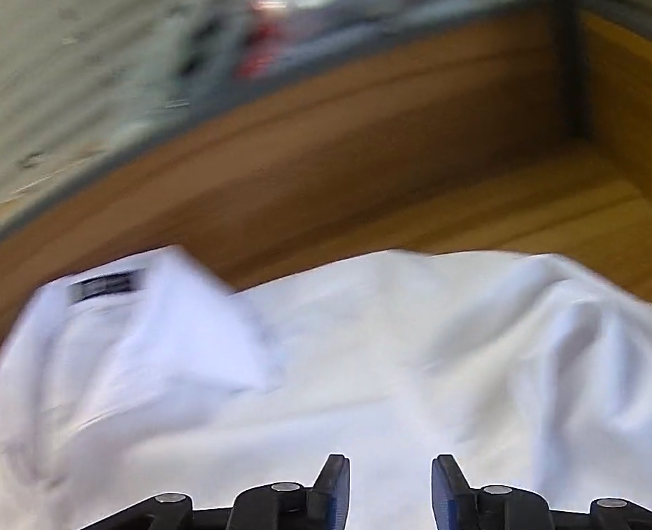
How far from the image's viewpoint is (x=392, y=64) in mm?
371

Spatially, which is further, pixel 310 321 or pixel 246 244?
pixel 246 244

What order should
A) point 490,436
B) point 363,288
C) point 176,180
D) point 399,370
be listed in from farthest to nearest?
point 176,180 → point 363,288 → point 399,370 → point 490,436

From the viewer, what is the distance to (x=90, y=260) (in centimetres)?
44.2

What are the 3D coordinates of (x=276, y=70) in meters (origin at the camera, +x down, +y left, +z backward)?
(-0.148, 0.040, -0.373)

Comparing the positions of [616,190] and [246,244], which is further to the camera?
[246,244]

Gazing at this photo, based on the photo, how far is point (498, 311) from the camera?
265 millimetres

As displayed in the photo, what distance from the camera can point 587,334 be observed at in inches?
8.38

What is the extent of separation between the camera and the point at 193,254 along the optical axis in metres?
0.453

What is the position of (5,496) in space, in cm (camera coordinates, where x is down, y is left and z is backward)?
(16.6, 25.6, -31.6)

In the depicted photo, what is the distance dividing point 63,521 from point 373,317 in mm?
268

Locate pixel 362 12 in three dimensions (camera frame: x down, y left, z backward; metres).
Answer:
(-0.189, -0.021, -0.352)

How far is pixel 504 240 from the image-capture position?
1.195 feet

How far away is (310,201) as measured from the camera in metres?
0.435

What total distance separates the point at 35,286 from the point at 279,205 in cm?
25.4

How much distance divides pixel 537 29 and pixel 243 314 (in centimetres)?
31.7

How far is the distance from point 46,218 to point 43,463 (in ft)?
0.679

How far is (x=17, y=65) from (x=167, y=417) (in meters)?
0.293

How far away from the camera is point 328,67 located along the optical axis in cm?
37.0

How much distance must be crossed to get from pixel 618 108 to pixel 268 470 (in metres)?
0.352

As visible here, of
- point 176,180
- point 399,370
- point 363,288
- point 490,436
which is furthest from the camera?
point 176,180

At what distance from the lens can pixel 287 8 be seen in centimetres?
34.7

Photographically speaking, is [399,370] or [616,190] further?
[616,190]
